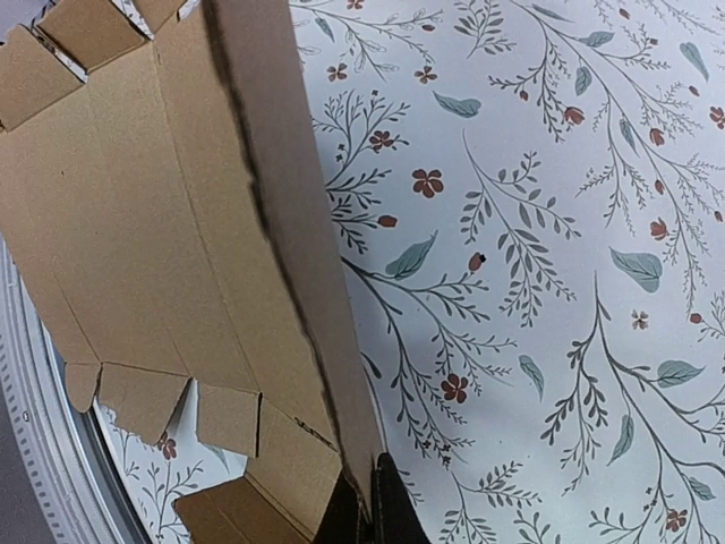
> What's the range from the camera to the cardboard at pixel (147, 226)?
15.4 cm
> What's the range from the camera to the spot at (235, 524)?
15.0 cm
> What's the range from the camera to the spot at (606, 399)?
16.0 cm
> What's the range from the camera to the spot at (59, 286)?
18.6 cm
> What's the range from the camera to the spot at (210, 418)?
19.8 cm
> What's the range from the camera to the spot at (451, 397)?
17.9 cm
